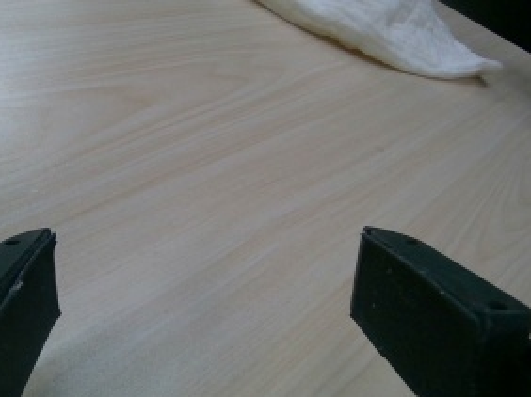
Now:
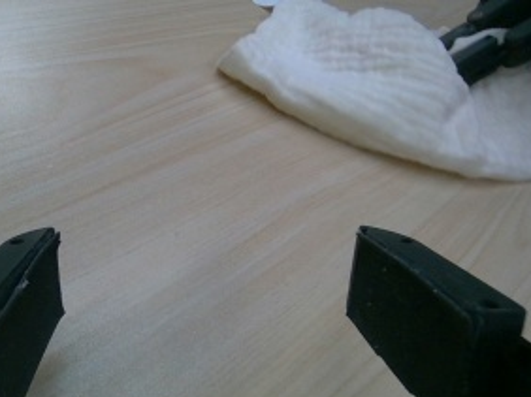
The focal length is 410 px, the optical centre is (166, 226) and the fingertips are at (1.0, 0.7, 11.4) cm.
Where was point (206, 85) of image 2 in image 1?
[187, 111]
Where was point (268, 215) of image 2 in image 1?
[244, 234]
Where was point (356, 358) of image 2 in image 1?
[338, 360]
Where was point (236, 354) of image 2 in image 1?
[218, 362]
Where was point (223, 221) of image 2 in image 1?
[200, 240]
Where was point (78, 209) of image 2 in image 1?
[61, 231]
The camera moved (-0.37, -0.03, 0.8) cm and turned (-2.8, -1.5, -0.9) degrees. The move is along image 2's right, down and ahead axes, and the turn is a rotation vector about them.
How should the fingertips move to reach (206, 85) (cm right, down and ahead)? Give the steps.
Same point in image 1: (187, 111)
Lens distortion: small
With the camera's turn undone = (187, 111) rotated by (2.8, 1.5, 0.9) degrees = (200, 89)
Parallax in x = 200 - 206 = -6 px, too small to triangulate
Depth by eye ≈ 21.3 cm
Right of the camera = (x - centre x) × depth / focal length = (206 - 166) × 21.3 / 410 = 2.1 cm
Down from the camera = (y - centre y) × depth / focal length = (85 - 226) × 21.3 / 410 = -7.3 cm
Offset = (right, down, depth) - fingertips = (2.1, -7.3, 21.3) - (1.0, 0.7, 11.4) = (1.1, -8.0, 9.9) cm
Between the fingers? no
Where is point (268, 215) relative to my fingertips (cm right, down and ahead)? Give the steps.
Same point in image 1: (244, 234)
Lens distortion: small
With the camera's turn undone = (244, 234) rotated by (2.8, 1.5, 0.9) degrees = (255, 215)
Parallax in x = 255 - 268 = -13 px
Pixels from centre = 255 - 166 = 89 px
Depth = (focal length × move right - pixels from centre × move ahead) / parallax = (410 × (-0.37) - 89 × 0.8) / (-13) = (-151.7 - 71.2) / (-13) = -222.9 / (-13) = 17.1 cm
Right of the camera = (x - centre x) × depth / focal length = (268 - 166) × 17.1 / 410 = 4.3 cm
Down from the camera = (y - centre y) × depth / focal length = (215 - 226) × 17.1 / 410 = -0.5 cm
Offset = (right, down, depth) - fingertips = (4.3, -0.5, 17.1) - (1.0, 0.7, 11.4) = (3.3, -1.2, 5.7) cm
Between the fingers? no
